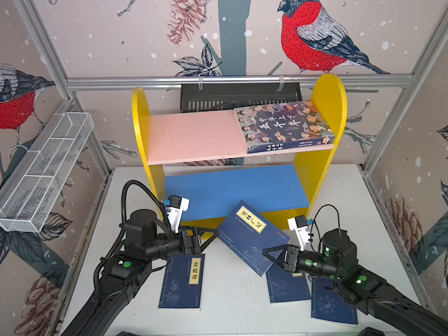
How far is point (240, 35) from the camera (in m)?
0.86
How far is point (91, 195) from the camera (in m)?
1.18
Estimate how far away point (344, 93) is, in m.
0.66
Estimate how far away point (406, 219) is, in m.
1.01
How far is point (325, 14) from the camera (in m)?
0.82
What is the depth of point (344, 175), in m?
1.21
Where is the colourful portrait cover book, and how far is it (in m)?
(289, 125), 0.734 m
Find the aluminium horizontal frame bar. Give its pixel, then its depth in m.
(247, 82), 0.958 m
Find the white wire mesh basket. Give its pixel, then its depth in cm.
(29, 205), 71.5 cm
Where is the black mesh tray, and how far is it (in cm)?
(212, 97), 96.2 cm
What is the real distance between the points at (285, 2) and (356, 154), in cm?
69.7
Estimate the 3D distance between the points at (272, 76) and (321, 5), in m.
0.24
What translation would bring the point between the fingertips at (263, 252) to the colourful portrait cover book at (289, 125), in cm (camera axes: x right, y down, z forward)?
6.8, -34.2, -1.0
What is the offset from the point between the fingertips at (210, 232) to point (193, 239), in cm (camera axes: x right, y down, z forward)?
-3.6, 0.4, -9.3
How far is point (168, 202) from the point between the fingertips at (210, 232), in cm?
14.4
